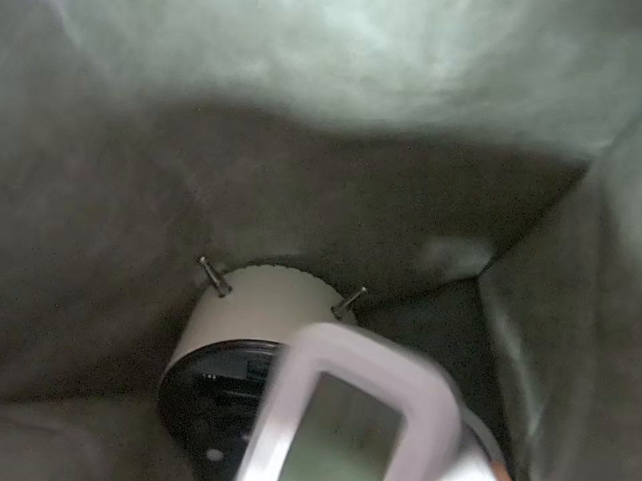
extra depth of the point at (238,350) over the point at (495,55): 3 in
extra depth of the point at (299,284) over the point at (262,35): 4 in
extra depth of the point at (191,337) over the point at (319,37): 3 in
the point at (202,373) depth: 6 in
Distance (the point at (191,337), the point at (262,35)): 4 in
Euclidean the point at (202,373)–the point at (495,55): 5 in
